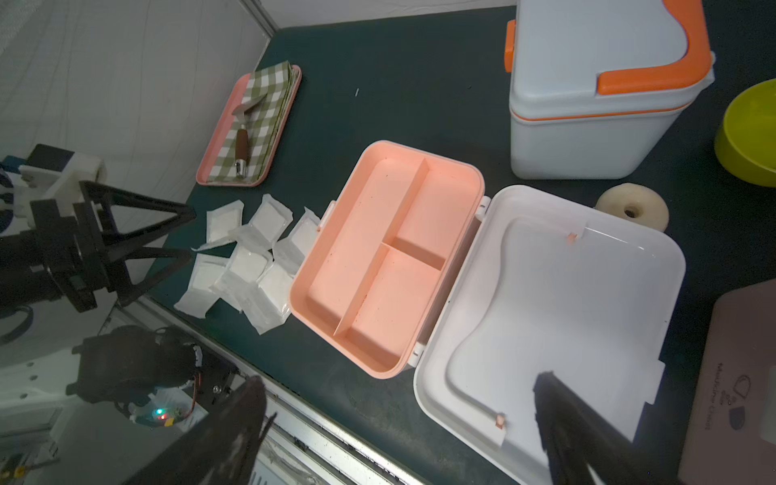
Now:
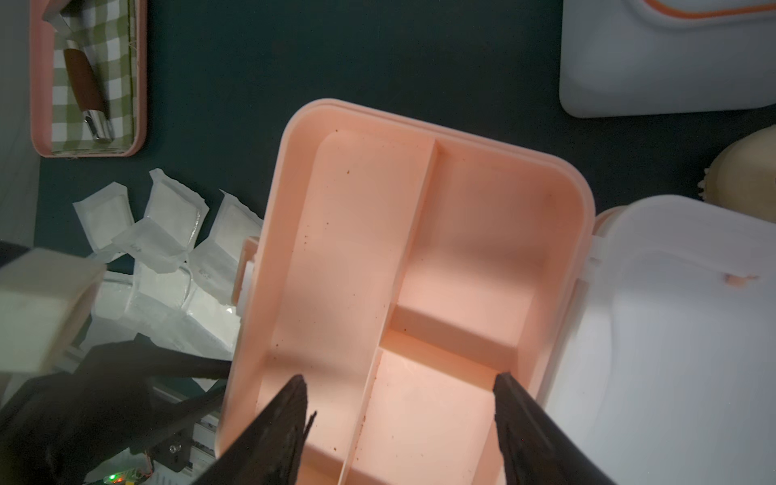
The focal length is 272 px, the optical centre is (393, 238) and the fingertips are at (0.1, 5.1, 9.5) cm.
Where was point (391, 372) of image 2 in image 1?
[386, 272]
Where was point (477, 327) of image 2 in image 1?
[432, 249]
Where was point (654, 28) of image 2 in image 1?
[526, 126]
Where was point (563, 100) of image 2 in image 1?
[512, 168]
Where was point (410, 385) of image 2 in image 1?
[394, 277]
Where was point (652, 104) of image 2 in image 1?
[556, 171]
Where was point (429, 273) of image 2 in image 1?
[413, 223]
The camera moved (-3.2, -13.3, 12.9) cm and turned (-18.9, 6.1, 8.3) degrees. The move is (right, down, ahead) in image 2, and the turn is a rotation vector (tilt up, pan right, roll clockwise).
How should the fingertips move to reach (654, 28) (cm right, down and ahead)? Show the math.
In image 1: (526, 126)
Lens distortion: small
Without the rotation = (526, 126) rotated by (18.9, -6.1, -8.3) degrees = (490, -13)
Disparity in x = 490 - 654 = -164 px
Pixels from centre = 490 - 393 = 97 px
Depth = (focal length * move right - pixels from centre * move ahead) / disparity = (272 * (-3.2) - 97 * 12.9) / (-164) = (-870.4 - 1251.3) / (-164) = -2121.7 / (-164) = 12.9 cm
Right of the camera: about 12.4 cm
Down from the camera: about -9.3 cm
Offset = (right, down, depth) - fingertips = (12.4, -9.3, 12.9) - (0.1, 5.1, 9.5) = (12.3, -14.4, 3.4) cm
Would the fingertips close on that exact spot? no
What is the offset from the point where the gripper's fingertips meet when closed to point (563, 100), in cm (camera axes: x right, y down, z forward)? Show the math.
In image 1: (512, 168)
Lens distortion: small
Without the rotation = (512, 168) rotated by (18.9, -6.1, -8.3) degrees = (476, 47)
Disparity in x = 476 - 563 = -87 px
Pixels from centre = 476 - 393 = 83 px
Depth = (focal length * move right - pixels from centre * move ahead) / disparity = (272 * (-3.2) - 83 * 12.9) / (-87) = (-870.4 - 1070.7) / (-87) = -1941.1 / (-87) = 22.3 cm
Right of the camera: about 13.9 cm
Down from the camera: about -10.6 cm
Offset = (right, down, depth) - fingertips = (13.9, -10.6, 22.3) - (0.1, 5.1, 9.5) = (13.8, -15.7, 12.8) cm
Would the fingertips close on that exact spot? no
